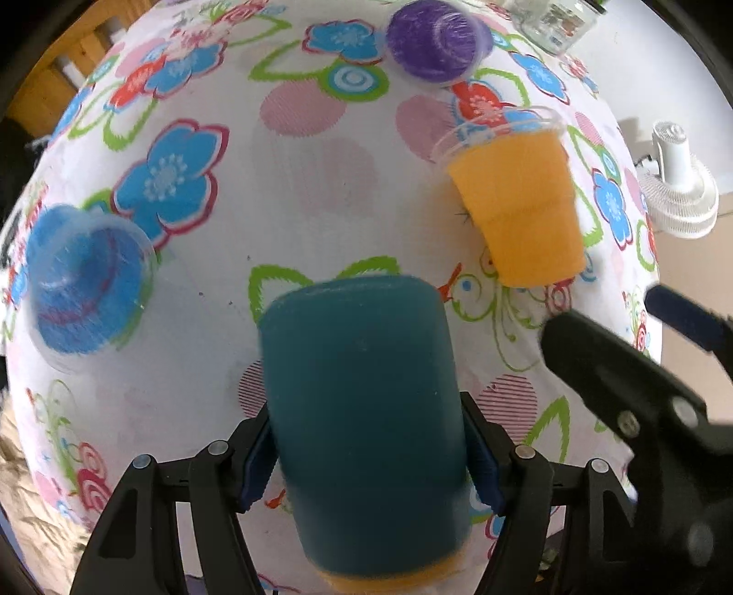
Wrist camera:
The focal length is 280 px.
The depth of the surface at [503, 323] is 15.4 centimetres.
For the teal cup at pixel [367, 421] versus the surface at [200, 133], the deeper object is the surface at [200, 133].
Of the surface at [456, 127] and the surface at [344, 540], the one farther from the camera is the surface at [456, 127].
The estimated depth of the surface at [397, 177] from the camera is 14.4 centimetres.
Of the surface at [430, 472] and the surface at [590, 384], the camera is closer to the surface at [590, 384].
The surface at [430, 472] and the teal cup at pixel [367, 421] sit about 2.4 centimetres from each other.
